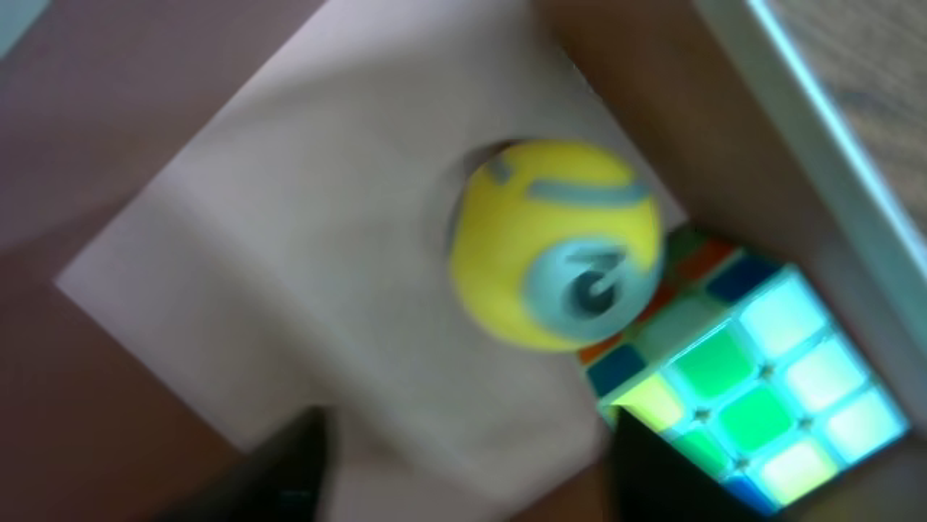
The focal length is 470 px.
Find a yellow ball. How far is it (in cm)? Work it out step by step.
Position in the image: (555, 241)
Opposite edges: (452, 238), (660, 254)
Apparent size = √((660 - 452)² + (254 - 238)²) = 209 px
Physical size ≈ 5.1 cm
Depth = focal length × physical size / apparent size = 470 × 5.1 / 209 = 11.5 cm
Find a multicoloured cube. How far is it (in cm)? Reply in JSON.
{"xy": [735, 369], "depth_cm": 11.2}
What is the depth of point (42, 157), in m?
0.104
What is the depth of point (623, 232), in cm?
10.7
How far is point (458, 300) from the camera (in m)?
0.169
